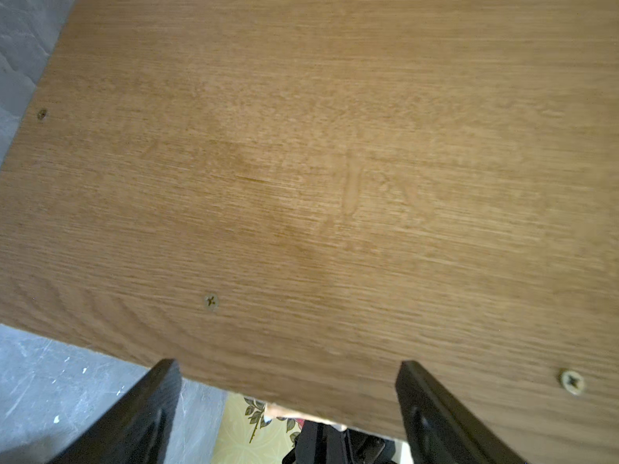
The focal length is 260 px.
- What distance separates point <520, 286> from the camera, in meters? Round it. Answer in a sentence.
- Relative to the camera, point <520, 286> sits at a depth of 0.12 meters.
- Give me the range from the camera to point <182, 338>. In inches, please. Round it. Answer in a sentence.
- The range from the camera to point <182, 338> is 5 inches.
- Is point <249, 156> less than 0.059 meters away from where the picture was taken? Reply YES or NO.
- NO
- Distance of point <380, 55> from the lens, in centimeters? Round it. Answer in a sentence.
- In camera coordinates, point <380, 55> has a depth of 16 centimeters.
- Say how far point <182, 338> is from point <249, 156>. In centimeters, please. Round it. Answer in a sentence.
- The vector from point <182, 338> to point <249, 156> has a length of 10 centimeters.
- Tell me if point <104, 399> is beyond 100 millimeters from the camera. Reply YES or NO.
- YES
